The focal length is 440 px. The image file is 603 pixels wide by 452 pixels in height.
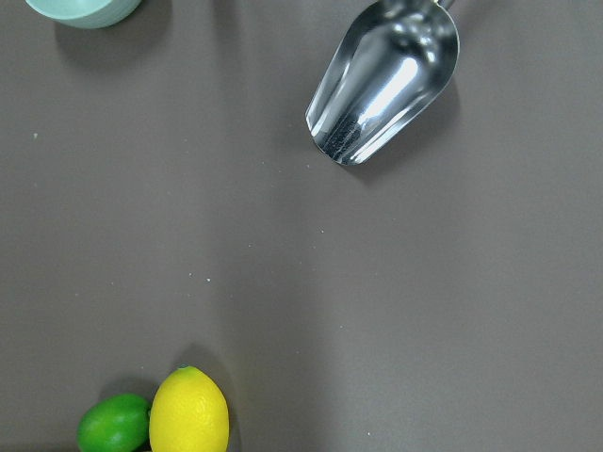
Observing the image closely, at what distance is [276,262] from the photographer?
1.344 ft

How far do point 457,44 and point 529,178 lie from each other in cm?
13.0

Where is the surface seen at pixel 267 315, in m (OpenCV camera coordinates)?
(-0.033, 0.085, 0.407)

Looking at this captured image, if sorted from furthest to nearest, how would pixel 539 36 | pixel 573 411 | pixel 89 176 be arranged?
pixel 89 176
pixel 539 36
pixel 573 411

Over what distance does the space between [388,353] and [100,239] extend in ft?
1.00

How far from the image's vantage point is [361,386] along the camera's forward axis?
38.8cm

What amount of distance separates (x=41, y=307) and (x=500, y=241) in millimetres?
451

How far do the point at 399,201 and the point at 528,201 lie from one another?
108 mm

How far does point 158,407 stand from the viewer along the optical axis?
36.3cm

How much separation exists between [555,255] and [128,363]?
1.328ft

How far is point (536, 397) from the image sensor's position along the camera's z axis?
1.194 ft

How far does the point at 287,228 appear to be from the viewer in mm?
410

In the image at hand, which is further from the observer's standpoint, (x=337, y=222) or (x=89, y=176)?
(x=89, y=176)

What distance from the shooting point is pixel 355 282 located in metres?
0.40

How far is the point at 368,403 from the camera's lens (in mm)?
386

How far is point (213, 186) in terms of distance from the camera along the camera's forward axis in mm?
426

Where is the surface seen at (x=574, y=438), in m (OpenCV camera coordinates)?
(0.224, 0.176, 0.357)

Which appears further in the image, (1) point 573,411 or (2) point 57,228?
(2) point 57,228

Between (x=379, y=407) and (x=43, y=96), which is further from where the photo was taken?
(x=43, y=96)

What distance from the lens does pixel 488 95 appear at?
0.39 m

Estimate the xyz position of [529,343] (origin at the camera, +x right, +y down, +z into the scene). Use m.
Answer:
(0.191, 0.100, 0.368)

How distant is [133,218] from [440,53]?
32.6cm

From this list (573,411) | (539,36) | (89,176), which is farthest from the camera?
(89,176)
